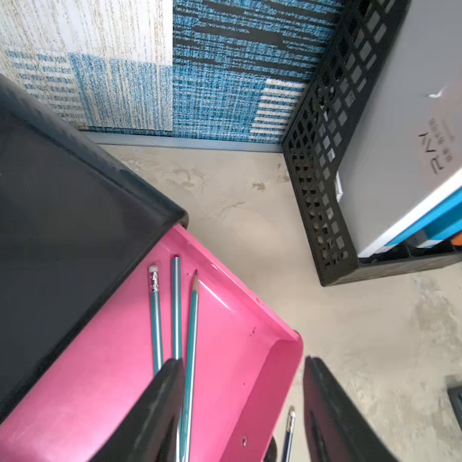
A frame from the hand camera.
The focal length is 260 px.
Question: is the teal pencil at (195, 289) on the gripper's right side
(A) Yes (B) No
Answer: (B)

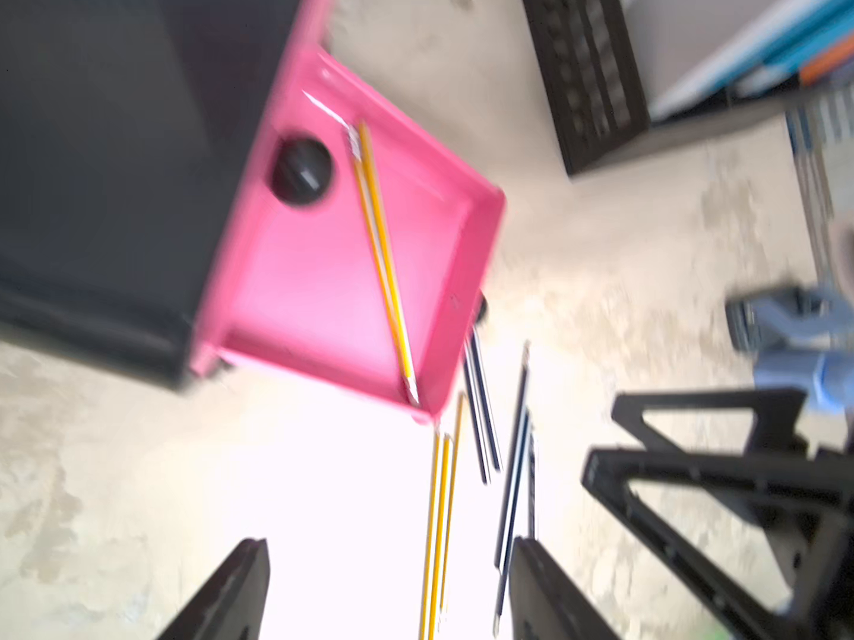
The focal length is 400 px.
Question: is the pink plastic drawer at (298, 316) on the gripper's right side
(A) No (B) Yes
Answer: (A)

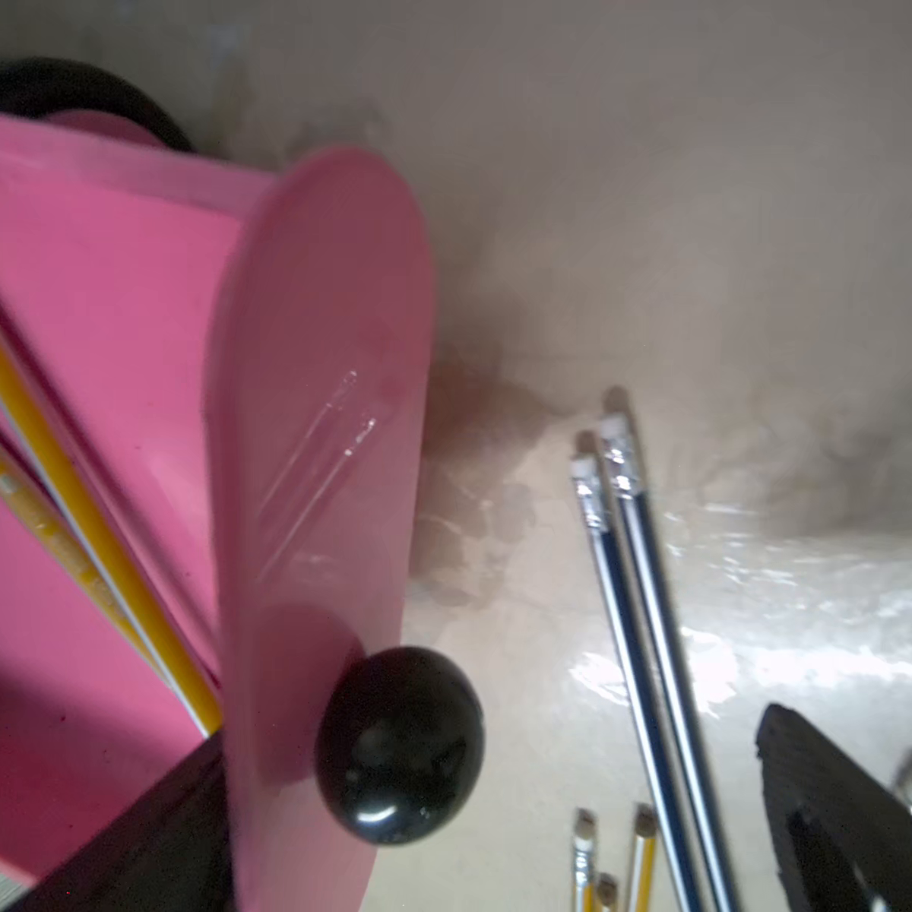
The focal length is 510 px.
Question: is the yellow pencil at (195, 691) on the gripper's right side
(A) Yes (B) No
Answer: (B)

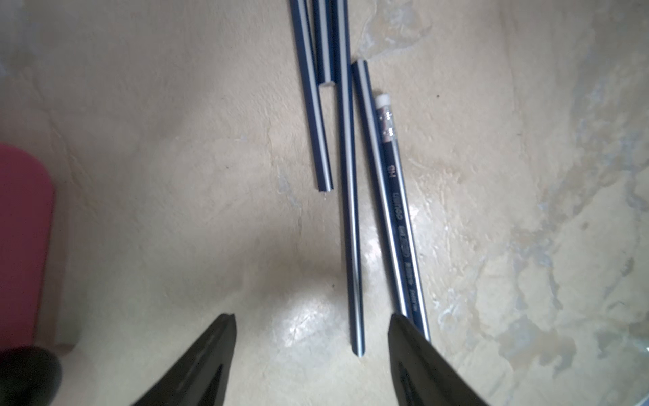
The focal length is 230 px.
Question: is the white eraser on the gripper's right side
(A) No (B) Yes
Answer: (B)

